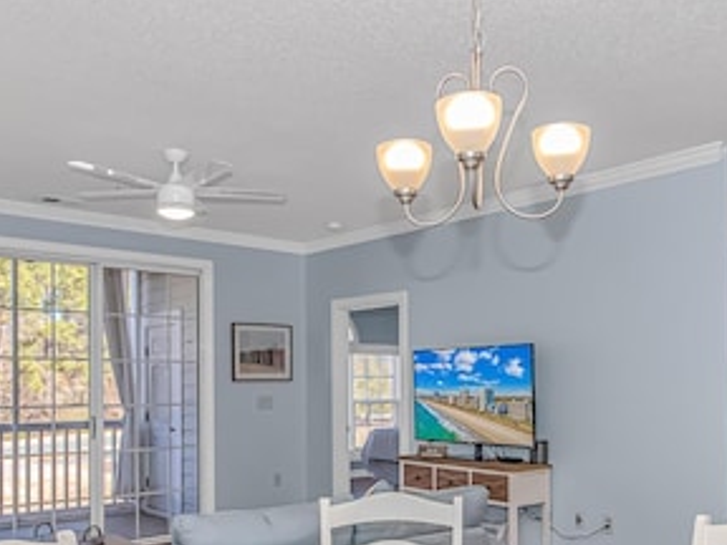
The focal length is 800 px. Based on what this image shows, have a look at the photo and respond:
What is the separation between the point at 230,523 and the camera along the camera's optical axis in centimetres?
255

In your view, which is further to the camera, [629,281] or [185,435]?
[185,435]

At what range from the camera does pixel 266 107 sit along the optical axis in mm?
3787

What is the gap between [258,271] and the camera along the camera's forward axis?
7.01 metres

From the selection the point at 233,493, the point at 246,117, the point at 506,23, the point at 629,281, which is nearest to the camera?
the point at 506,23

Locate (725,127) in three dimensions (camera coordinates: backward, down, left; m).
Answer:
(-3.98, -0.70, -1.79)

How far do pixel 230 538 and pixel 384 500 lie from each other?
1.89ft

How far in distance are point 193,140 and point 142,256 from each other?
88.2 inches

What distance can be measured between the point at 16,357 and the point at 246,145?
2630mm

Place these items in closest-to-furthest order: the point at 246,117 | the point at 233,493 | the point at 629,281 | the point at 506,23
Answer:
1. the point at 506,23
2. the point at 246,117
3. the point at 629,281
4. the point at 233,493

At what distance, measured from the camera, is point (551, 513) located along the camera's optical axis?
16.2 feet

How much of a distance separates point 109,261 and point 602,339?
3.67 meters

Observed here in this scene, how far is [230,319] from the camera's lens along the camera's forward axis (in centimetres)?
677

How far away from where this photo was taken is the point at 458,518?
2195mm

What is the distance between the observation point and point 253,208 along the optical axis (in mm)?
5865

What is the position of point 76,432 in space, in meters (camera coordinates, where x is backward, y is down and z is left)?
(-5.99, 1.21, 2.11)

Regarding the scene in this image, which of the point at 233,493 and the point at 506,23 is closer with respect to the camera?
the point at 506,23

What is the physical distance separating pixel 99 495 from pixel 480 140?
5090 mm

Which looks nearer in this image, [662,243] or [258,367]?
[662,243]

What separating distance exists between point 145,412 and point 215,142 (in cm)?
290

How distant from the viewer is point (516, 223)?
17.8 ft

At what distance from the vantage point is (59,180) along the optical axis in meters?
5.15

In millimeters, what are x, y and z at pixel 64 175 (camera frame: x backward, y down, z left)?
(-5042, -552, 1774)
